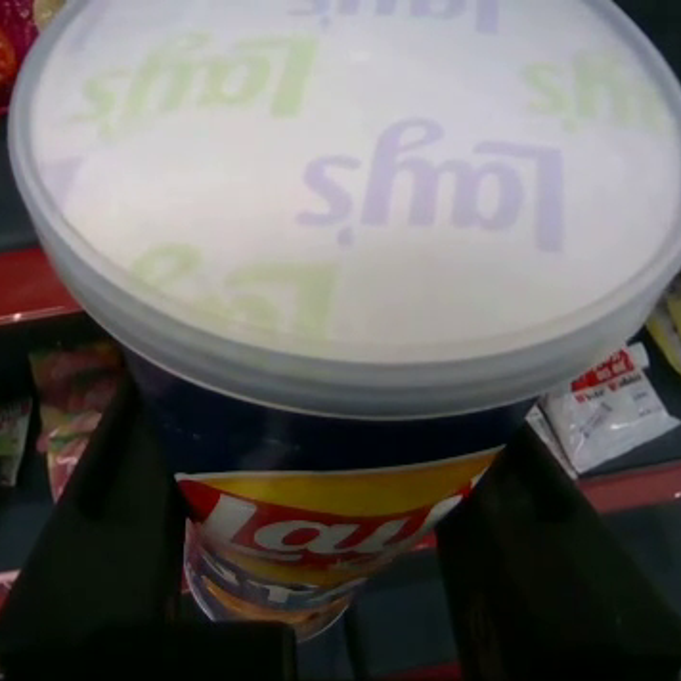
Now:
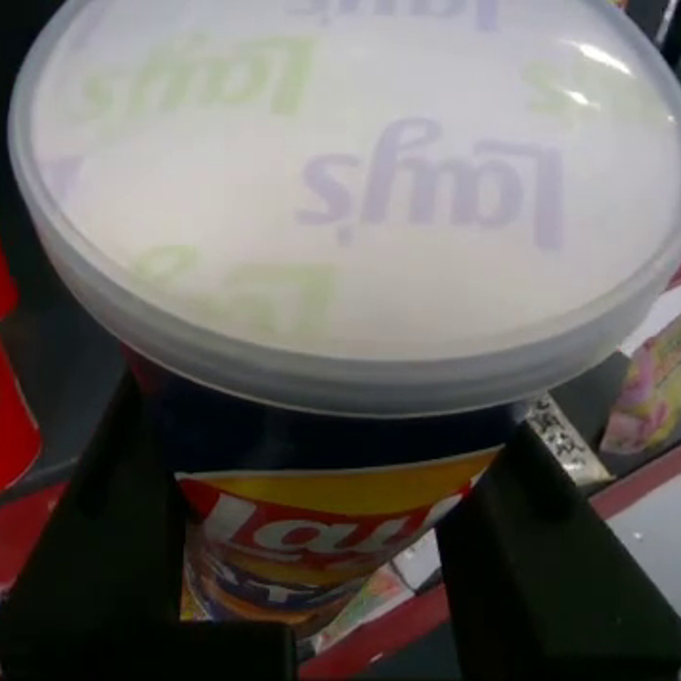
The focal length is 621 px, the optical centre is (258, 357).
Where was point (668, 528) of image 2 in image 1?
out of view
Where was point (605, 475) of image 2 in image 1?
out of view
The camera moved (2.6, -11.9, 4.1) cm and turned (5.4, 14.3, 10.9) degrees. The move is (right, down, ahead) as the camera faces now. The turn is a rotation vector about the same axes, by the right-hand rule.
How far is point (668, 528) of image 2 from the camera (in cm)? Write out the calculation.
Same point in image 1: out of view, so can't triangulate
Depth ≈ 125.1 cm
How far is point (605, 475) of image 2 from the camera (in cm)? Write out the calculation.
Same point in image 1: out of view, so can't triangulate
Depth ≈ 78.0 cm
